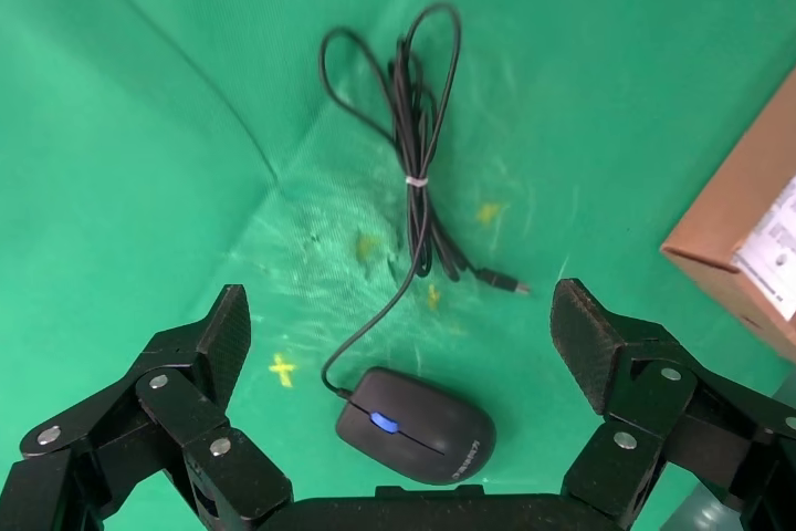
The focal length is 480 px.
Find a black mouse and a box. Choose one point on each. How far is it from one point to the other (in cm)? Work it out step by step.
Black mouse: at (406, 423), depth ~ 27.9 cm
Box: at (761, 259), depth ~ 34.1 cm
Offset in the image plane ~ 27.6 cm
Depth offset = 34.1 - 27.9 = 6.2 cm
Distance = sqrt(offset in the image plane**2 + depth offset**2) = sqrt(27.6**2 + 6.2**2) = 28.3 cm
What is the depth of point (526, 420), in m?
0.34
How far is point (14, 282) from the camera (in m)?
0.22
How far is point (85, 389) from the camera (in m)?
0.25
